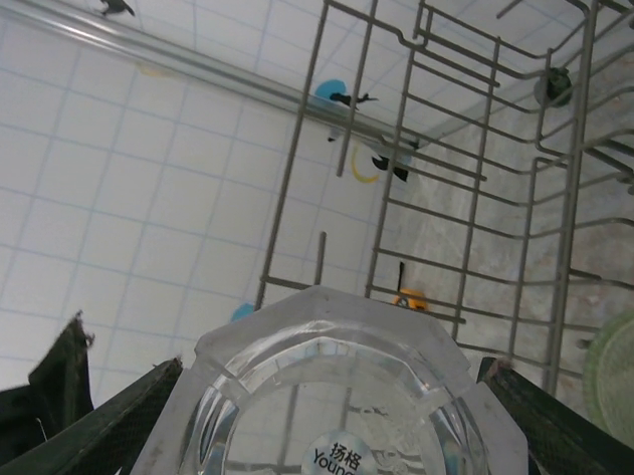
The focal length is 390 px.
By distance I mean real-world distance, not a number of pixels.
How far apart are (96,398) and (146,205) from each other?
0.284m

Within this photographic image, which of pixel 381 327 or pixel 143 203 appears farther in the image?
pixel 143 203

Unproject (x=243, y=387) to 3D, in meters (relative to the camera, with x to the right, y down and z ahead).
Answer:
(-0.017, 0.034, 0.090)

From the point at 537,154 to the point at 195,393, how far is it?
0.408 m

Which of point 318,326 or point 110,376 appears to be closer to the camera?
point 318,326

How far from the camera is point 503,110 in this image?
1.477 ft

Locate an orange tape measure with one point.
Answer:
[410,302]

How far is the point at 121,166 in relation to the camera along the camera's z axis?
57.5 cm

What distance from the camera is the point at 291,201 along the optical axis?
0.648m

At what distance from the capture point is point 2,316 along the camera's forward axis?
1.730 feet

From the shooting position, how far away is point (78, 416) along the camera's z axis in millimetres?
187

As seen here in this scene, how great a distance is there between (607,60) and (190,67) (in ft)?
1.677

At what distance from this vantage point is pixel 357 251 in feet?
2.224

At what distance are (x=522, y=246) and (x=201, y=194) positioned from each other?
1.472ft

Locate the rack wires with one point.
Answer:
(398, 147)

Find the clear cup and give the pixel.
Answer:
[333,398]

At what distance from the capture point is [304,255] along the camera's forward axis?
65.1 cm

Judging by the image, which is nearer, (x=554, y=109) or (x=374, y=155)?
(x=554, y=109)

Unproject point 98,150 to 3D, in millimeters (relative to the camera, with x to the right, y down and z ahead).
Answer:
(-315, -126, 567)

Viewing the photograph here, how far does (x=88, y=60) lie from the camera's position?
566 mm
